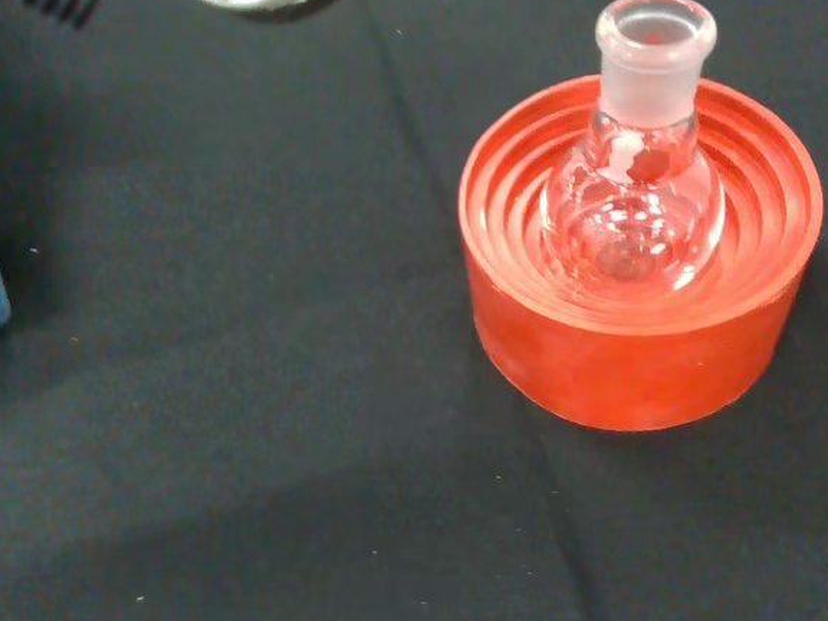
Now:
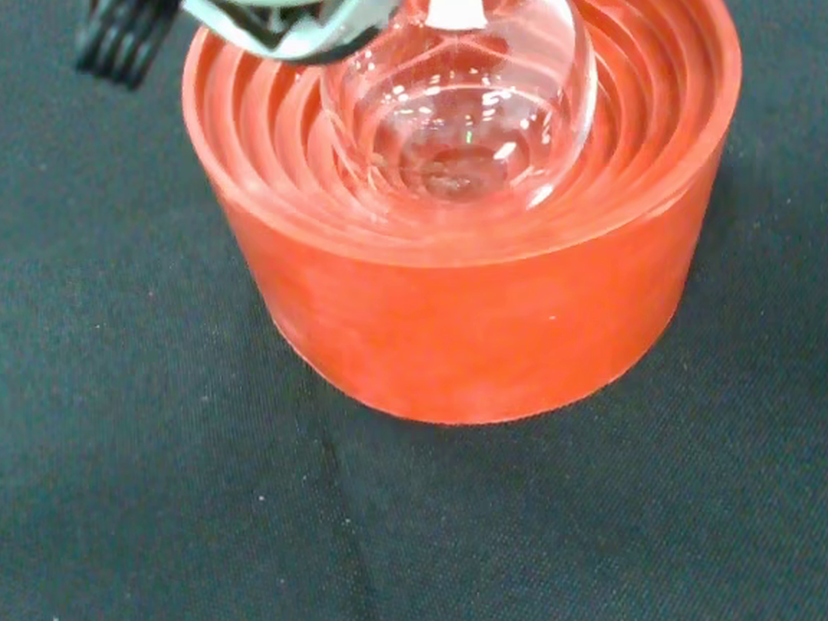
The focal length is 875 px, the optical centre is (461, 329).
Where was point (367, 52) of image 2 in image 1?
[577, 192]
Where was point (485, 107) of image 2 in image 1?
[653, 228]
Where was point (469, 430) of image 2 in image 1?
[632, 435]
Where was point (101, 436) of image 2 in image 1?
[387, 435]
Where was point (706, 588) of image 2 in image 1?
[798, 540]
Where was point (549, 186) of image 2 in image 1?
[690, 273]
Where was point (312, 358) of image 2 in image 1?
[525, 385]
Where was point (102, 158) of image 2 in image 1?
[356, 241]
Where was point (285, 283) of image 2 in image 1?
[524, 340]
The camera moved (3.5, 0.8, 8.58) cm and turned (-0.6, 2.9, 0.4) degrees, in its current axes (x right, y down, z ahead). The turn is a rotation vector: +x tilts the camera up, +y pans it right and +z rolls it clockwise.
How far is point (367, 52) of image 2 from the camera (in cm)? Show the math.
Match in image 1: (577, 192)
Lens distortion: small
Corrected for the turn = (577, 192) rotated by (0.6, -2.9, -0.4) degrees = (531, 183)
Shift in x = 531 - 367 = 164 px
Pixels from centre = 531 - 461 = 70 px
Depth = (focal length * move right - pixels from centre * move ahead) / shift = (875 * 3.5 - 70 * 8.58) / 164 = (3062.5 - 600.6) / 164 = 2461.9 / 164 = 15.0 cm
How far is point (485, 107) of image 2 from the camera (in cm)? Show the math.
Match in image 1: (653, 228)
Lens distortion: small
Corrected for the turn = (653, 228) rotated by (0.6, -2.9, -0.4) degrees = (607, 219)
Shift in x = 607 - 485 = 122 px
Pixels from centre = 607 - 461 = 146 px
Depth = (focal length * move right - pixels from centre * move ahead) / shift = (875 * 3.5 - 146 * 8.58) / 122 = (3062.5 - 1252.68) / 122 = 1809.82 / 122 = 14.8 cm
